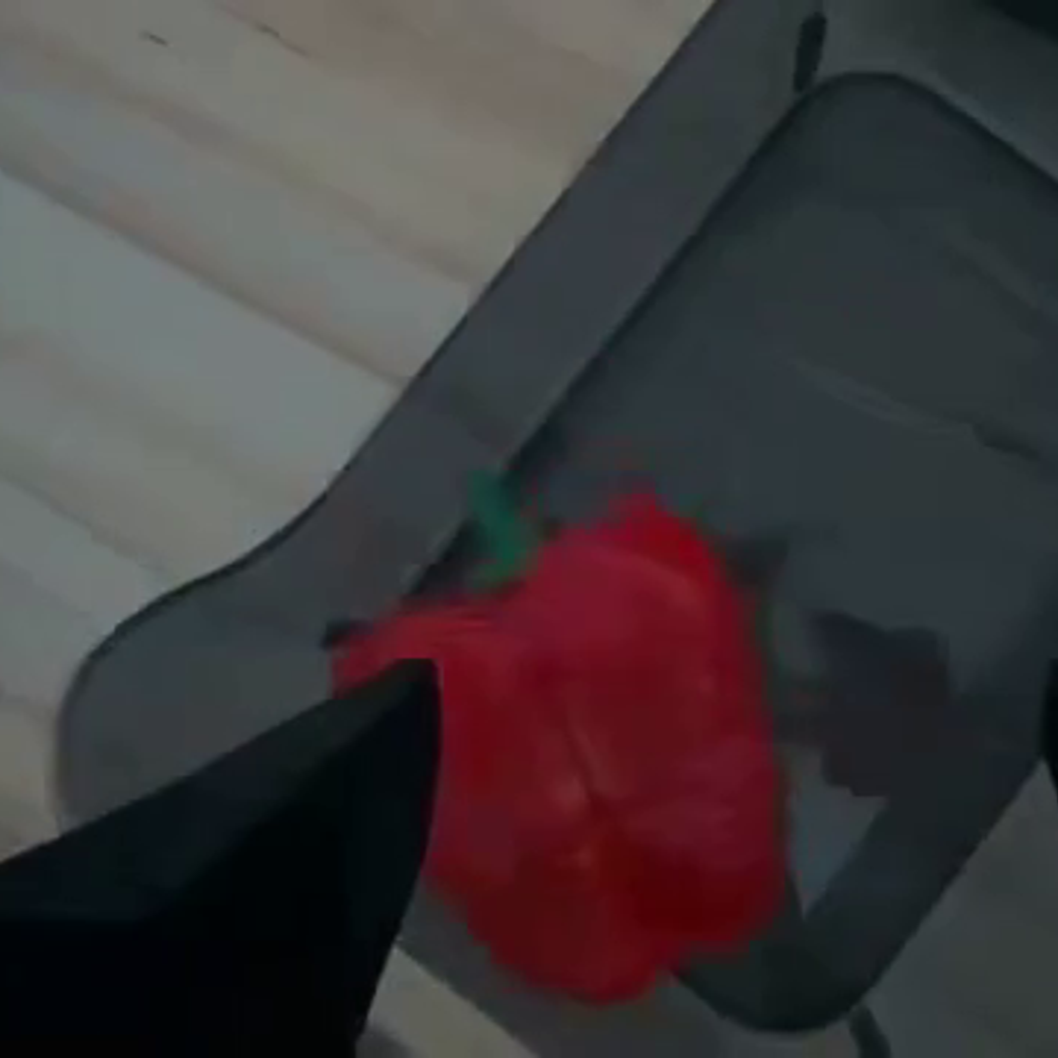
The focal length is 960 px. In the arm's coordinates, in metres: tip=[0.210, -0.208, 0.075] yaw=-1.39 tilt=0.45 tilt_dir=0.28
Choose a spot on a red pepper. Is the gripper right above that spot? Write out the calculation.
Red pepper: at (583, 747)
Spot straight below the gripper: (748, 687)
Gap right in the image: about -0.022 m
Gap up in the image: about -0.008 m
Image right, in the arm's axes = (cos(yaw), sin(yaw)) = (cos(-1.39), sin(-1.39)) = (0.180, -0.984)
Image up, in the arm's axes = (-sin(yaw), cos(yaw)) = (0.984, 0.180)
Move = gap right * image right + gap up * image up = -0.022 * (0.180, -0.984) + (-0.008) * (0.984, 0.180) = (-0.012, 0.020) m
Target = tip + move = (0.210, -0.208) + (-0.012, 0.020) = (0.198, -0.188) m
Length of the move = sqrt((-0.012)^2 + 0.020^2) = 0.023 m
Lined up (within 0.02 m)? 0.023 >= 0.02, so no
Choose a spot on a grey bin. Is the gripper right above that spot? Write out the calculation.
Grey bin: at (1006, 383)
Spot straight below the gripper: (748, 687)
Gap right in the image: about 0.055 m
Gap up in the image: about 0.057 m
Image right, in the arm's axes = (cos(yaw), sin(yaw)) = (cos(-1.39), sin(-1.39)) = (0.180, -0.984)
Image up, in the arm's axes = (-sin(yaw), cos(yaw)) = (0.984, 0.180)
Move = gap right * image right + gap up * image up = 0.055 * (0.180, -0.984) + 0.057 * (0.984, 0.180) = (0.066, -0.044) m
Target = tip + move = (0.210, -0.208) + (0.066, -0.044) = (0.276, -0.252) m
Length of the move = sqrt(0.066^2 + (-0.044)^2) = 0.079 m
Lined up (within 0.02 m)? 0.079 >= 0.02, so no
